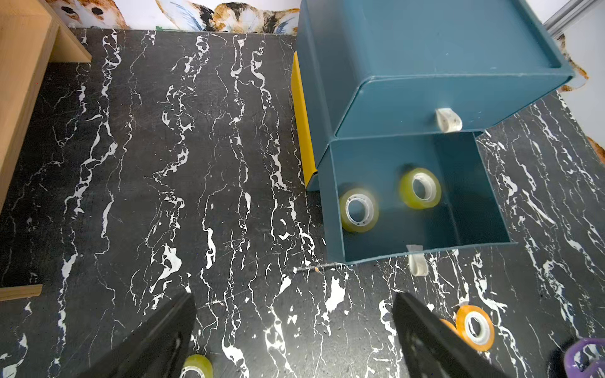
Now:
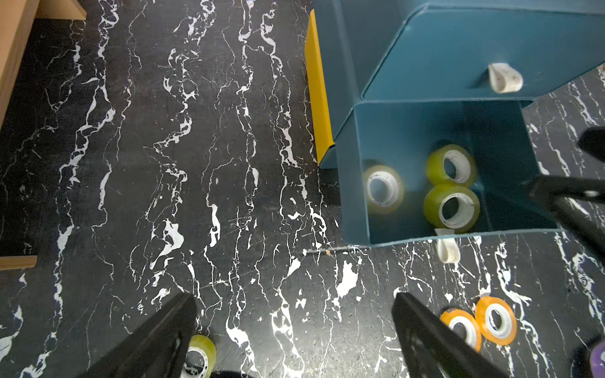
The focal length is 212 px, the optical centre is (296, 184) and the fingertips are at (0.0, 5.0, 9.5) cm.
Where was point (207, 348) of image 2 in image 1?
[204, 367]
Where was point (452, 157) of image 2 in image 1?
[420, 178]
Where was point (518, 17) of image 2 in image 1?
[448, 79]
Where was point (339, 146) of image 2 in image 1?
[320, 173]
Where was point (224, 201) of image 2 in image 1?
[219, 225]
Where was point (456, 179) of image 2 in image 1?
[425, 198]
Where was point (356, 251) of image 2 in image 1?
[343, 267]
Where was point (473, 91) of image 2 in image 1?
[427, 127]
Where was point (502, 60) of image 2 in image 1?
[446, 105]
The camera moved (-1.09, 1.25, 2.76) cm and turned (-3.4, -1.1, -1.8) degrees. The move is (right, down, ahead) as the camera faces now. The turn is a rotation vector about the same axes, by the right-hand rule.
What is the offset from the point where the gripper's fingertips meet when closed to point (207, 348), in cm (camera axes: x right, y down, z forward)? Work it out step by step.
In image 1: (204, 367)
Lens distortion: small
Corrected for the turn = (204, 367) rotated by (3.4, 1.1, 1.8) degrees = (208, 342)
Shift in y = 342 - 348 = -6 px, too small to triangulate
Depth: about 23.7 cm
Right of the camera: about -9.9 cm
Down from the camera: about 17.2 cm
Offset = (right, down, depth) - fingertips = (-9.9, 17.2, 23.7) - (0.0, 5.0, 9.5) = (-9.9, 12.2, 14.2) cm
Between the fingers? no
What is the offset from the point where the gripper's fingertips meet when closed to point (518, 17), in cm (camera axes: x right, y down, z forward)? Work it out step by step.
In image 1: (448, 79)
Lens distortion: small
Corrected for the turn = (448, 79) rotated by (3.4, 1.1, 1.8) degrees = (463, 66)
Shift in x = 463 - 518 = -55 px
Pixels from centre = 463 - 296 = 167 px
Depth = (focal length * move right - pixels from centre * move ahead) / shift = (212 * (-1.09) - 167 * 2.76) / (-55) = (-231.08 - 460.92) / (-55) = -692 / (-55) = 12.6 cm
Right of the camera: about 13.3 cm
Down from the camera: about -9.3 cm
Offset = (right, down, depth) - fingertips = (13.3, -9.3, 12.6) - (0.0, 5.0, 9.5) = (13.3, -14.3, 3.1) cm
Between the fingers? no
